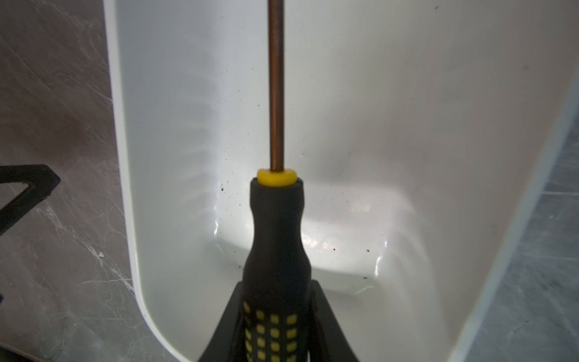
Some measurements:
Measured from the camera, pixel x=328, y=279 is 16 centimetres away.
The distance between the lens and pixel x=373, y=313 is 14 centimetres.
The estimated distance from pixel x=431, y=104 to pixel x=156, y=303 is 20 centimetres.
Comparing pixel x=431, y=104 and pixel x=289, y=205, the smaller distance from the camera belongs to pixel x=289, y=205.
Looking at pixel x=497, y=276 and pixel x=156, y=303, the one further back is pixel x=156, y=303.
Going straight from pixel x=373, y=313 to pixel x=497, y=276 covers 8 centimetres.
